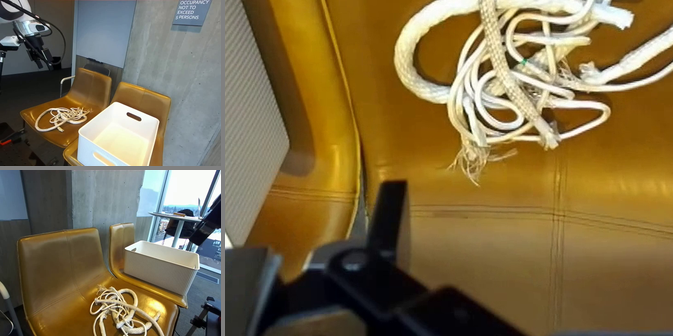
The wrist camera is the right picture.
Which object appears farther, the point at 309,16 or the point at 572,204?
the point at 572,204

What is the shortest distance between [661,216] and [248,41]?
0.44 m

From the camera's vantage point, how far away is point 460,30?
1.737ft

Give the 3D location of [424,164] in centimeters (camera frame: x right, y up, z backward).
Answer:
(-2.6, 0.5, -64.0)

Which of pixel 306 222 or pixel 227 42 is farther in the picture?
pixel 306 222

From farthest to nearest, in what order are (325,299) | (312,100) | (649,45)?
(312,100) > (649,45) > (325,299)

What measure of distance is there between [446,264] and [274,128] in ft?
0.74

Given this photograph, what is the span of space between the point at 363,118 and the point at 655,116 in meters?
0.29

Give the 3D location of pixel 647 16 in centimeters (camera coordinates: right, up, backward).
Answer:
(16.6, 12.7, -49.2)

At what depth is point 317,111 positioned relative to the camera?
0.61 m

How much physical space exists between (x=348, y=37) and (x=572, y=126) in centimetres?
23.0

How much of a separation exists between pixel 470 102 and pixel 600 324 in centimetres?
25.1

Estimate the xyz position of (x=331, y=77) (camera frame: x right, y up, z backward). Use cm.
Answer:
(-11.3, 8.8, -58.0)

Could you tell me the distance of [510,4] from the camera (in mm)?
498

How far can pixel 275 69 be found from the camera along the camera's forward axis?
586 millimetres

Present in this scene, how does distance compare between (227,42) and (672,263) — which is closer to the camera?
(227,42)

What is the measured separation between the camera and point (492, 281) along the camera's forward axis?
622 millimetres

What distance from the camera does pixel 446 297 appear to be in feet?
0.32

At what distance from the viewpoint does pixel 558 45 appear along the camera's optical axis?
52.1cm

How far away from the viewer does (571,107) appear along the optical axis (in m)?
0.57

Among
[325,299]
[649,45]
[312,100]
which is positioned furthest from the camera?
[312,100]

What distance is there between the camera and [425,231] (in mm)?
655

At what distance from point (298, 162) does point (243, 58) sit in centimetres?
14.5
